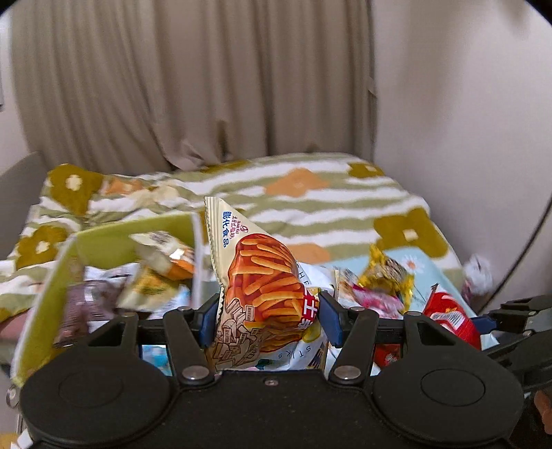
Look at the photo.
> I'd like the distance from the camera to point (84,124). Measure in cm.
109.2
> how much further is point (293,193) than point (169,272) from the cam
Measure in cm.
70.0
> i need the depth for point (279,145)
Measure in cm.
147.3
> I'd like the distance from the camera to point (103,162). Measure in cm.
127.9
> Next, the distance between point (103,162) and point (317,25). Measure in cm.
147.0
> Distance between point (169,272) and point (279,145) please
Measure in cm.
130.6
